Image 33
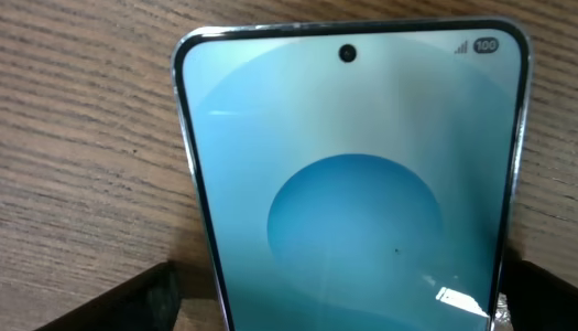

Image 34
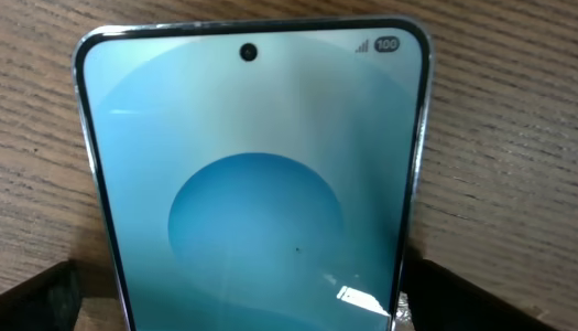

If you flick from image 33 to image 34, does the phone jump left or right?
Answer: left
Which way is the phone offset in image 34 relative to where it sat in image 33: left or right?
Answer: left
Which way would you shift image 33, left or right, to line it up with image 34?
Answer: left
